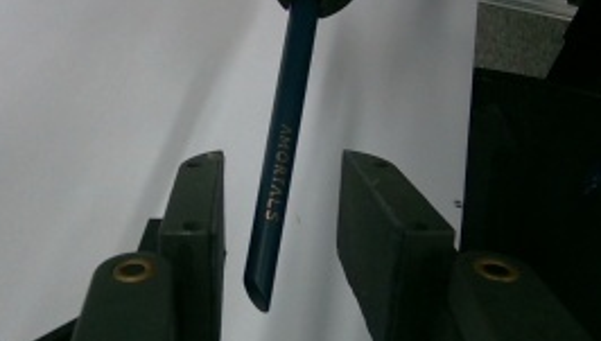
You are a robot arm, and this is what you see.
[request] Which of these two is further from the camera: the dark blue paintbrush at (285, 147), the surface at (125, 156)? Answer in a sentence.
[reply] Between the dark blue paintbrush at (285, 147) and the surface at (125, 156), the more distant from the lens is the surface at (125, 156).
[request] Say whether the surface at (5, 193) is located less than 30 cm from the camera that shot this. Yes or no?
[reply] Yes.
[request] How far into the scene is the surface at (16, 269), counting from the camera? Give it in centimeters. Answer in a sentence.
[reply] The camera is separated from the surface at (16, 269) by 15.2 cm.
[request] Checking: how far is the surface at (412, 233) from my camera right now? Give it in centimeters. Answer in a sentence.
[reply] The estimated depth of the surface at (412, 233) from the camera is 7.5 cm.
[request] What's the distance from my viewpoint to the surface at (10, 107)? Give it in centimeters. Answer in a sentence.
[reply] The surface at (10, 107) appears at a camera distance of 18.0 cm.
